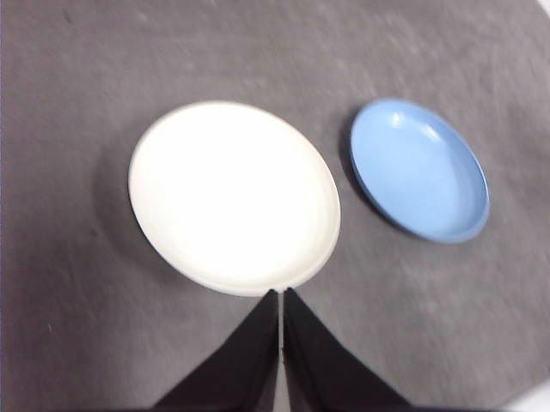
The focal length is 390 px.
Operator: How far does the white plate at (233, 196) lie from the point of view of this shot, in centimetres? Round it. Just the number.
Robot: 39
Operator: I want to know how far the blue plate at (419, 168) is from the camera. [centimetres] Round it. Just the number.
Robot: 51
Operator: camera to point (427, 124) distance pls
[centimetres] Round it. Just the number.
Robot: 54
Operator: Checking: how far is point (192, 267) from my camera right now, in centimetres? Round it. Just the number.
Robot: 33
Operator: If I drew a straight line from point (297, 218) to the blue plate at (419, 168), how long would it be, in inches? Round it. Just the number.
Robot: 8
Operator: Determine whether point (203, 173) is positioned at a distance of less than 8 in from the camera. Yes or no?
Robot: No.
